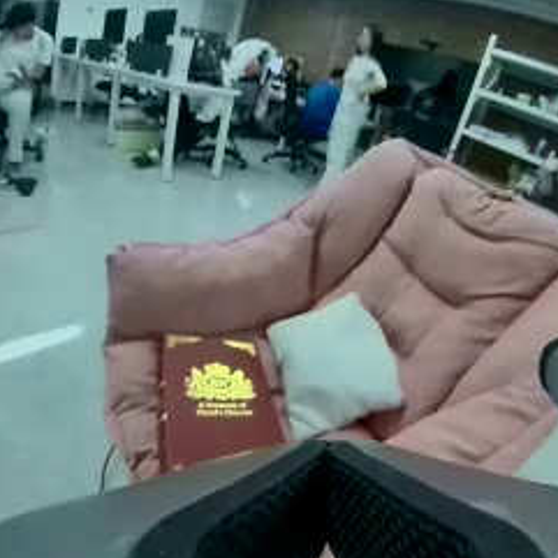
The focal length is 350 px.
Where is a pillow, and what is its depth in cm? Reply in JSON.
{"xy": [332, 362], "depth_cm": 57.1}
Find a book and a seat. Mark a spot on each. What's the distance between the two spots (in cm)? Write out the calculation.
Book: at (214, 394), depth: about 48.8 cm
Seat: at (471, 260), depth: about 61.5 cm
Offset across the image: about 48.1 cm
Depth offset = 61.5 - 48.8 = 12.7 cm
Distance = sqrt(offset across the image^2 + depth offset^2) = sqrt(48.1^2 + 12.7^2) = 49.7 cm
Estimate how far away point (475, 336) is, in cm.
56.4
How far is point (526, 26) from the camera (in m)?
2.959
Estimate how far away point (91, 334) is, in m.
1.132
